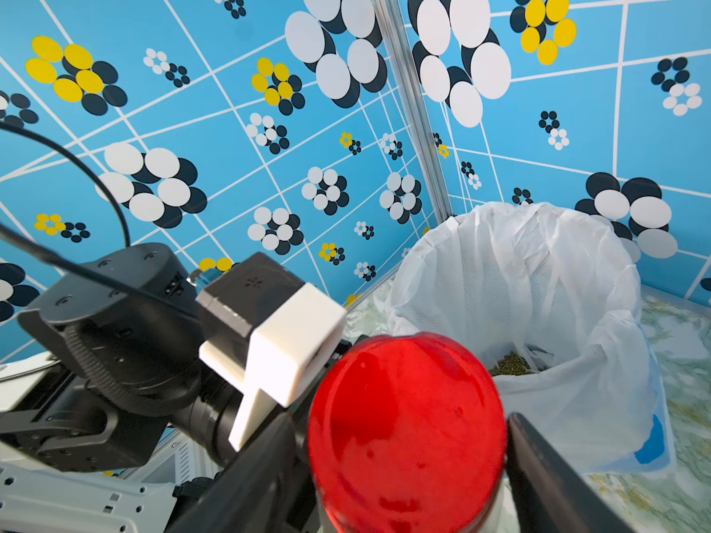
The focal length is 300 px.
Say which is nearer to the lens: the spot at <239, 463> or the spot at <451, 204>. Answer: The spot at <239, 463>.
how far away is the spot at <657, 45> from the camera in this shot
Roughly is fine. Answer: 32 centimeters.
Work out whether the spot at <172, 489> or the spot at <211, 323> is the more distant one. Answer: The spot at <172, 489>.
How far are the spot at <172, 489> and the spot at <664, 301> from each other? Roughly is fine. Answer: 80 centimeters.
How far does the camera sit from the spot at <664, 301>? Roughly is fine. Answer: 45 centimeters.
i need the depth for the spot at <516, 336>
Roughly is fine. Answer: 47 centimeters.
How far is the spot at <239, 463> located from the spot at <657, 45>? Roughly is fine. Answer: 55 centimeters.
